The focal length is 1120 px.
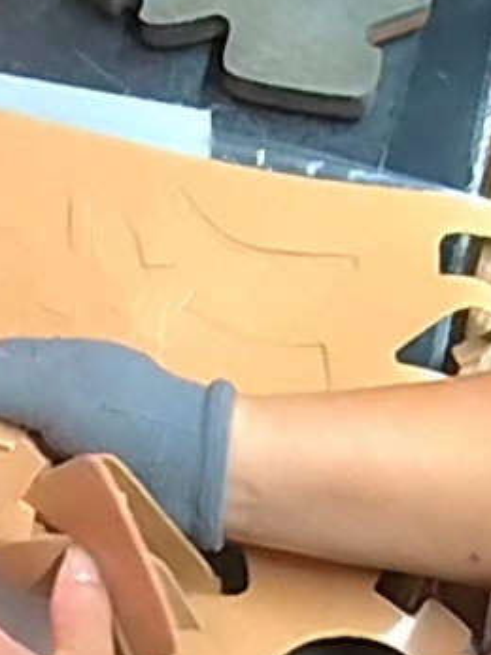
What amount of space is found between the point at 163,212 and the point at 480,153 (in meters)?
0.164

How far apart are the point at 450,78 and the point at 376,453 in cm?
26.8

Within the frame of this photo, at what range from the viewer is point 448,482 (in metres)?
0.379

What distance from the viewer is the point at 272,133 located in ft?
1.841

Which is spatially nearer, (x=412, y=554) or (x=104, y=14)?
(x=412, y=554)

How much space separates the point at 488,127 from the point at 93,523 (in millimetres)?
301

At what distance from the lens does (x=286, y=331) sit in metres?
0.490

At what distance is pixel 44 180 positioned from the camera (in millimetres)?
522

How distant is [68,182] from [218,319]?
10.0 centimetres

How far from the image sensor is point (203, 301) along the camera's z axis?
19.61 inches

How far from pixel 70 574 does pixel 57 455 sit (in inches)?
1.69

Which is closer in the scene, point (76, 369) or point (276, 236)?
point (76, 369)

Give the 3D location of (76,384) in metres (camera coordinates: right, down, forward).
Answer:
(-0.059, 0.020, 0.386)

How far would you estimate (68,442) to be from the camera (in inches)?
15.29

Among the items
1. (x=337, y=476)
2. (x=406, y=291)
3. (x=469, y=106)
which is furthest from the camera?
(x=469, y=106)

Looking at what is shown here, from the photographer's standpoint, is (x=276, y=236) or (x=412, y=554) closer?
(x=412, y=554)

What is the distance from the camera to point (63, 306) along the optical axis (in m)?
0.498

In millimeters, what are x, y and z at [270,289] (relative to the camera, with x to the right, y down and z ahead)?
(11, -17, 498)

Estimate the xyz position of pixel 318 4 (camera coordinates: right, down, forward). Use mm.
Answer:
(36, -161, 565)

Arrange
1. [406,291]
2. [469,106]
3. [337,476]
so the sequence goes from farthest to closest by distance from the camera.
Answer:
[469,106] → [406,291] → [337,476]

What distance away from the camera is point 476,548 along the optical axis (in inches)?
15.12

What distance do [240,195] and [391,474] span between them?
0.604 ft

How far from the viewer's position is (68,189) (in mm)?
521
